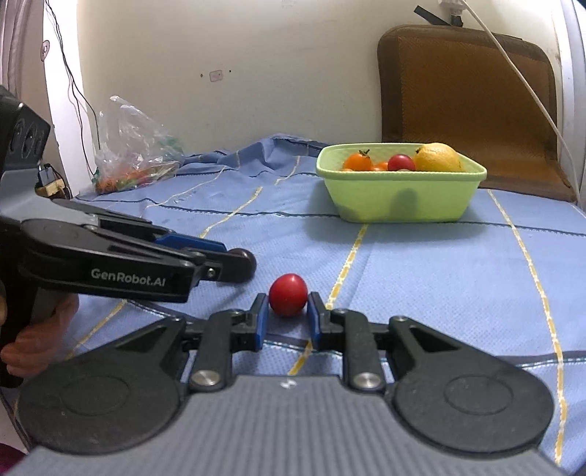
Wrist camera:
What's the z-distance of the red cherry tomato at (288, 295) from the camera?
Options: 52 cm | 14 cm | 27 cm

14 cm

Camera-to-point at (183, 100) range?
Options: 13 cm | 56 cm | 35 cm | 22 cm

56 cm

Relative to the camera, is the point at (343, 92) farther off than the point at (92, 276)?
Options: No | Yes

Yes

